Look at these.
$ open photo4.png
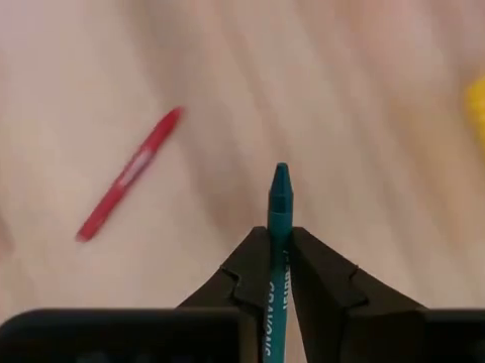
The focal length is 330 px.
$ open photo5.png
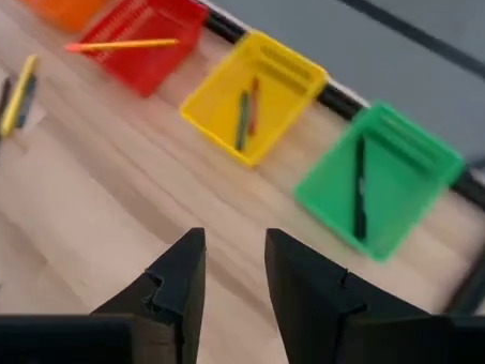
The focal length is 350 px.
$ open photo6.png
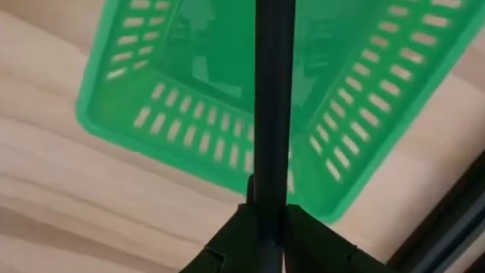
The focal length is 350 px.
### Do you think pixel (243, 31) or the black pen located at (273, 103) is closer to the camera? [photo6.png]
black pen located at (273, 103)

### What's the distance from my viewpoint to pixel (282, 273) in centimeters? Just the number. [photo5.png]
8.9

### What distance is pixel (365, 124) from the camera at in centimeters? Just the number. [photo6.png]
15.1

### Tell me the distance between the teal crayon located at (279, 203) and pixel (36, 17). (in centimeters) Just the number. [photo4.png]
17.5

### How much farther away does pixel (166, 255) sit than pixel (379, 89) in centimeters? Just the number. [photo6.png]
7.3

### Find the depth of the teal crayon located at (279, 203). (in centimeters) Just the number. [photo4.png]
9.8

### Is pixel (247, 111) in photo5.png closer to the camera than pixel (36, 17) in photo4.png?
nope

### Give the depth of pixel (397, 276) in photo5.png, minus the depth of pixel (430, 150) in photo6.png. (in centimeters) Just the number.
20.8

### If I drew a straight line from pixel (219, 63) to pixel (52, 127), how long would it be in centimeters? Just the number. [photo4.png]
9.9

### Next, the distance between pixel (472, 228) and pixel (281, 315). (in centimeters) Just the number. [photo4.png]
12.4

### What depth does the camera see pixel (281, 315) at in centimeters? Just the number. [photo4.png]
10.6

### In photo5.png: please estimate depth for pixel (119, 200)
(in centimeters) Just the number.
43.0

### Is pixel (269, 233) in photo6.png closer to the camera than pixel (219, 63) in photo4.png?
yep

